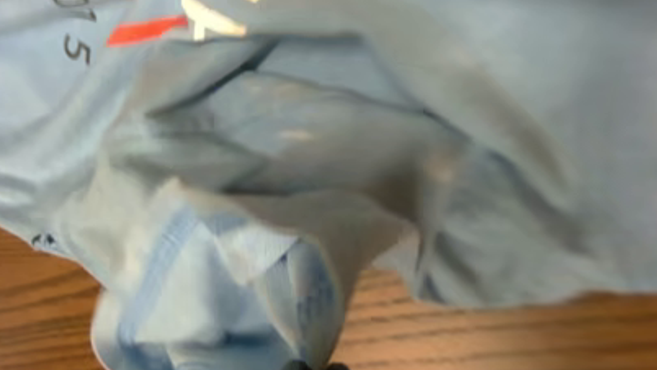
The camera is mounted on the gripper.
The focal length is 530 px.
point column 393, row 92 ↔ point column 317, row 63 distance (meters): 0.03
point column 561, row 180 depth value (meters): 0.19
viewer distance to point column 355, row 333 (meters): 0.23
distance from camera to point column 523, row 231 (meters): 0.20
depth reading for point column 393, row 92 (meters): 0.20
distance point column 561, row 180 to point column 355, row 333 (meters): 0.10
